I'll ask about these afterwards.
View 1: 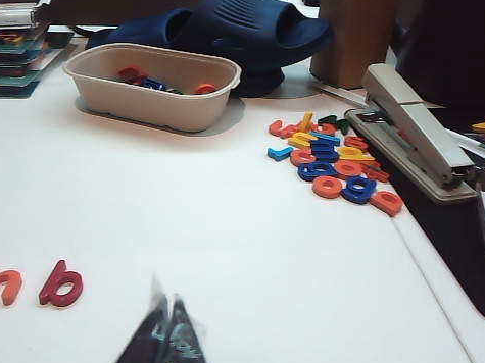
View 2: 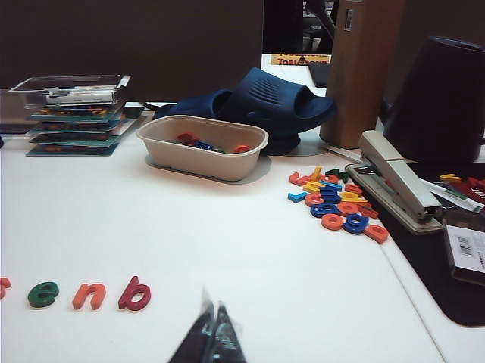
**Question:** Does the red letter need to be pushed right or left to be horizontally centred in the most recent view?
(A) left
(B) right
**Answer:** B

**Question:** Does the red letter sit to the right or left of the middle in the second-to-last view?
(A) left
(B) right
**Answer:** A

